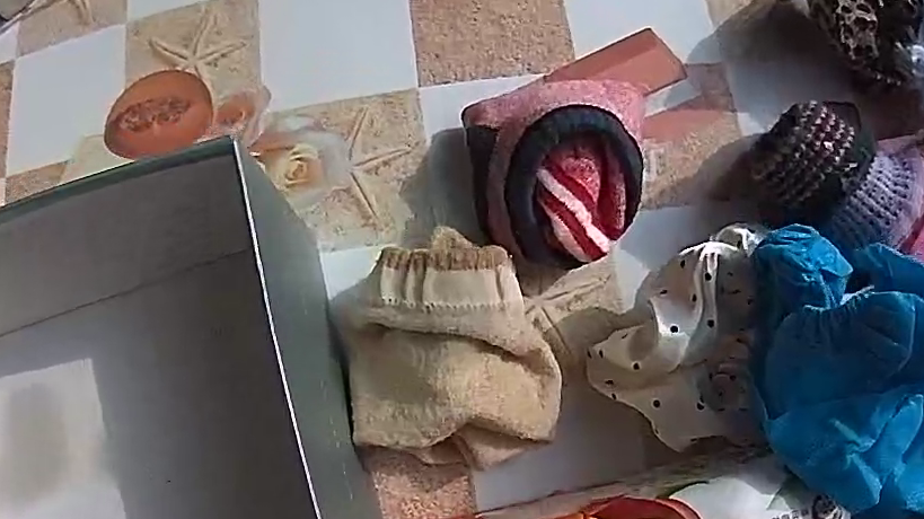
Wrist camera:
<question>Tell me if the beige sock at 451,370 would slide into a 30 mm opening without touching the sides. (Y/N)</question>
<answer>N.</answer>
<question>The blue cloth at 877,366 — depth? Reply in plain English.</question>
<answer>Approximately 174 mm.</answer>
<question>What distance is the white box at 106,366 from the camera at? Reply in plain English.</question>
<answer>It's about 245 mm away.</answer>
